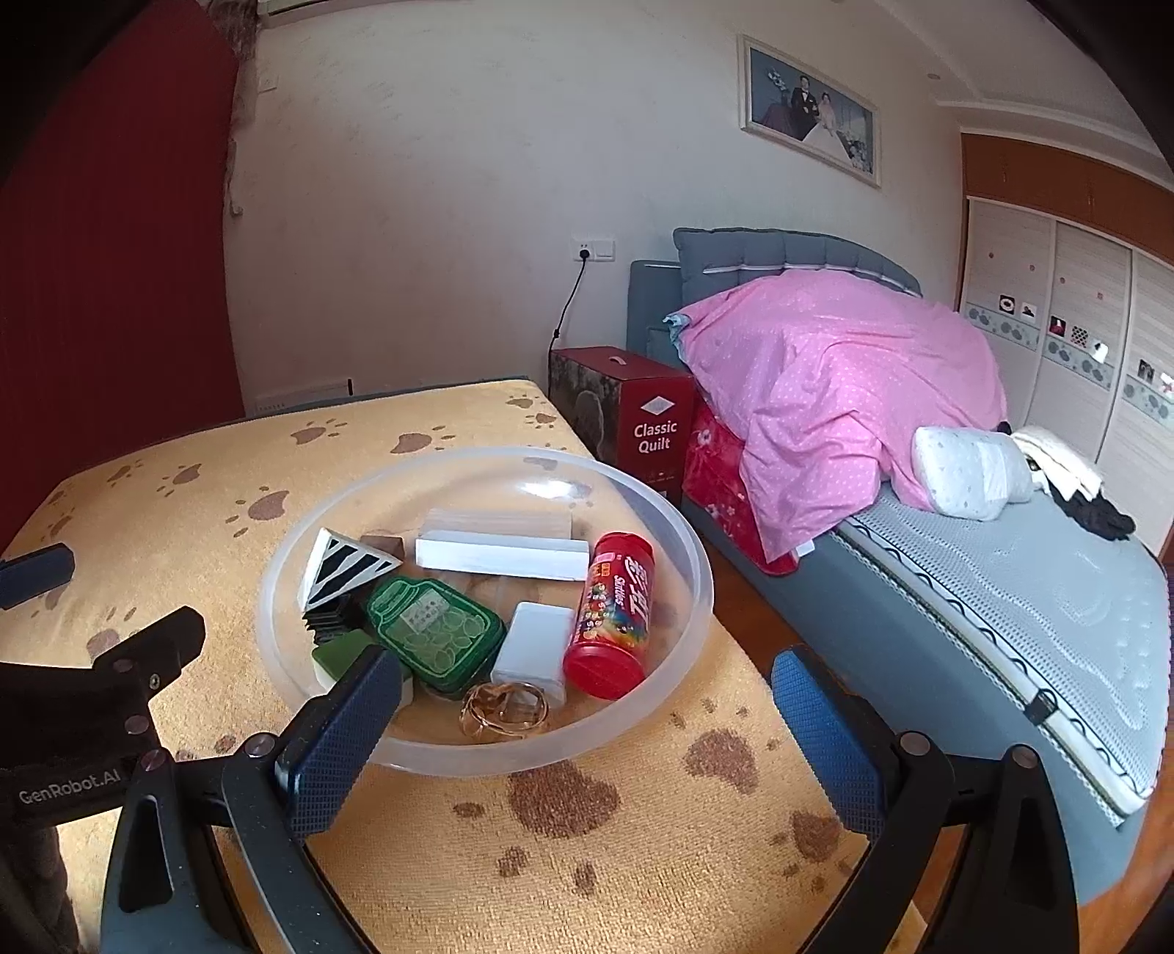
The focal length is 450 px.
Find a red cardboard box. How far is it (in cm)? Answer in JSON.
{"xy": [629, 405], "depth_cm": 128.0}
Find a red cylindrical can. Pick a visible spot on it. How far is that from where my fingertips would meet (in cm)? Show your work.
Where the fingertips would meet: pixel (593, 642), depth ≈ 12.9 cm
Red cylindrical can: pixel (605, 654), depth ≈ 16.2 cm
Ahead = object depth − fingertip depth = 16.2 − 12.9 = 3.3 cm
Right of the fingertips ≈ 0.5 cm
Down from the fingertips ≈ 1.4 cm
Straight-line distance = √(ahead² + right² + down²) = √(3.3² + 0.5² + 1.4²) = 3.6 cm
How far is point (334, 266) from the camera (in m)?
1.199
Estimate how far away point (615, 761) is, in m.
0.159
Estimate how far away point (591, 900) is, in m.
0.110
